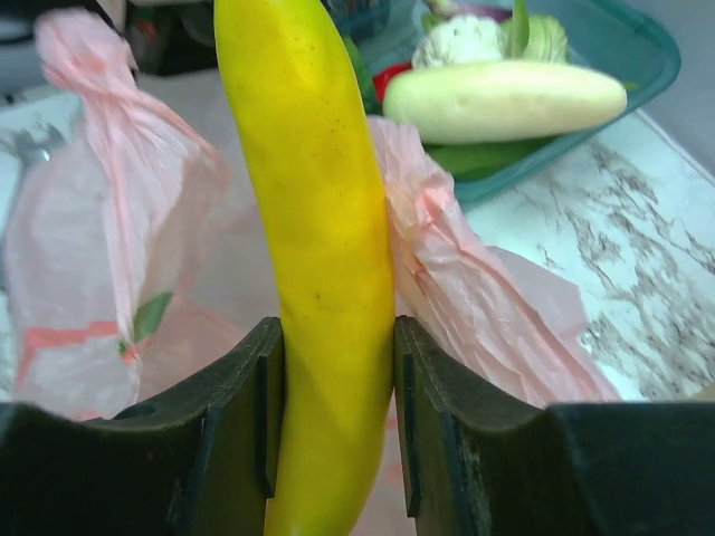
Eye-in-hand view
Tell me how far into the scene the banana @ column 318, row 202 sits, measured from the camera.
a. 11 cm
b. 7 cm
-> a.
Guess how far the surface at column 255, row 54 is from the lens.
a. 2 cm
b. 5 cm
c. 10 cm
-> c.
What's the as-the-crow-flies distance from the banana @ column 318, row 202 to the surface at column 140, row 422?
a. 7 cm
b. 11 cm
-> a.
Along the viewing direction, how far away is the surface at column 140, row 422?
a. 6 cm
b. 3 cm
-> a.
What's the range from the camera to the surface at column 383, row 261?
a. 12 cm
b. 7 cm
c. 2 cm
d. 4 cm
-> a.
